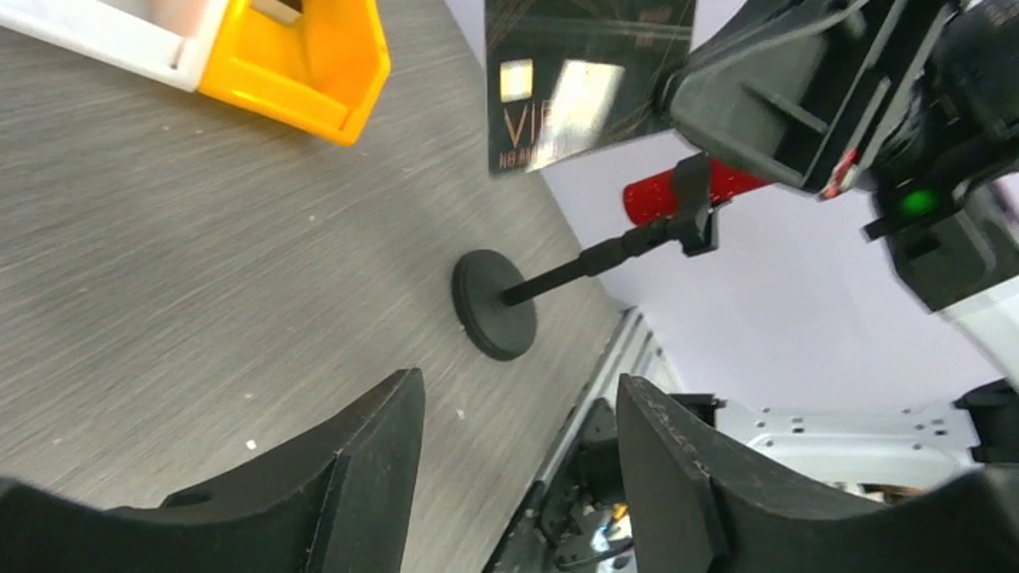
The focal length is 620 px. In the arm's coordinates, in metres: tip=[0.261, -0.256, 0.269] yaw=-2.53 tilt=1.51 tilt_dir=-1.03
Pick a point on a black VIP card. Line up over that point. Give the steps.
Black VIP card: pixel (589, 27)
Going straight down, the gripper lands at: (100, 546)
Error right in the image ≈ -0.012 m, ignoring height (the point only appears right of the landing spot because of the viewpoint)
Error up in the image ≈ 0.098 m
Image right, in the arm's axes = (cos(yaw), sin(yaw)) = (cos(-2.53), sin(-2.53)) = (-0.819, -0.574)
Image up, in the arm's axes = (-sin(yaw), cos(yaw)) = (0.574, -0.819)
Move = error right × image right + error up × image up = -0.012 × (-0.819, -0.574) + 0.098 × (0.574, -0.819) = (0.066, -0.073) m
New position = tip + move = (0.261, -0.256) + (0.066, -0.073) = (0.327, -0.329) m
Distance to move = √(0.066² + (-0.073)²) = 0.098 m
Lined up already (within 0.02 m)? 0.098 ≥ 0.02, so no
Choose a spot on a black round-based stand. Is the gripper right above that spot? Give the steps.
Black round-based stand: pixel (500, 322)
Going straight down, the gripper lands at: (100, 546)
Error right in the image ≈ 0.251 m
Error up in the image ≈ 0.243 m
Image right, in the arm's axes = (cos(yaw), sin(yaw)) = (cos(-2.53), sin(-2.53)) = (-0.819, -0.574)
Image up, in the arm's axes = (-sin(yaw), cos(yaw)) = (0.574, -0.819)
Move = error right × image right + error up × image up = 0.251 × (-0.819, -0.574) + 0.243 × (0.574, -0.819) = (-0.066, -0.343) m
New position = tip + move = (0.261, -0.256) + (-0.066, -0.343) = (0.195, -0.599) m
Distance to move = √((-0.066)² + (-0.343)²) = 0.349 m
Lined up (within 0.02 m)? 0.349 ≥ 0.02, so no
